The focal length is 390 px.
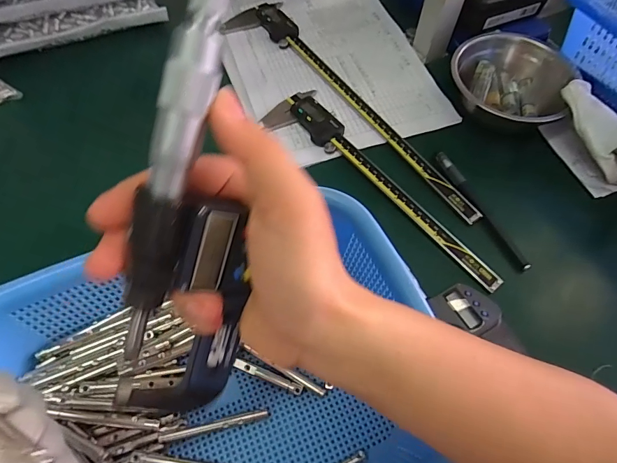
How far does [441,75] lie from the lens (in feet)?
1.465

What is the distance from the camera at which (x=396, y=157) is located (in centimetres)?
39.4

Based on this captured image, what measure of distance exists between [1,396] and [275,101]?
34.8 centimetres

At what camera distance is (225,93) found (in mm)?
149

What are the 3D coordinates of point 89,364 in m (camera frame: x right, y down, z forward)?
(-0.155, 0.094, 0.281)

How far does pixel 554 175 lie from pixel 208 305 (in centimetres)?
41.2

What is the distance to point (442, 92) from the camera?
43.4 centimetres

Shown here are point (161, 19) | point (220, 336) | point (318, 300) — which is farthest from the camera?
point (161, 19)

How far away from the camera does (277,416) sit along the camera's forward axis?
28.2 centimetres

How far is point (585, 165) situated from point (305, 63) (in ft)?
1.054

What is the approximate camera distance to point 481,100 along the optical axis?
0.403m

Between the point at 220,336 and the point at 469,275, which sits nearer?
the point at 220,336

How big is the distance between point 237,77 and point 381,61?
0.555ft

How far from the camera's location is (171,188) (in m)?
0.152

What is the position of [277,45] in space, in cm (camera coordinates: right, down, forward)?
(-3.7, -22.4, 47.0)

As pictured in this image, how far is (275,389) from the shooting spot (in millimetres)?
292

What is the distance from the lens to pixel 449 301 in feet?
0.999

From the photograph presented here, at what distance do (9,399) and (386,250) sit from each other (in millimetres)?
215

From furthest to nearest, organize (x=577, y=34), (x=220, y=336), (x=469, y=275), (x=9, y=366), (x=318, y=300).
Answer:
(x=577, y=34), (x=469, y=275), (x=9, y=366), (x=220, y=336), (x=318, y=300)

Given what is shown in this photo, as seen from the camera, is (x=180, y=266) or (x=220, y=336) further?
(x=220, y=336)

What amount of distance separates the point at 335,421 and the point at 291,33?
42.5 centimetres

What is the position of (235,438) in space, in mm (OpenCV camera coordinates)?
(-51, 145, 276)

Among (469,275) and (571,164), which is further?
(571,164)
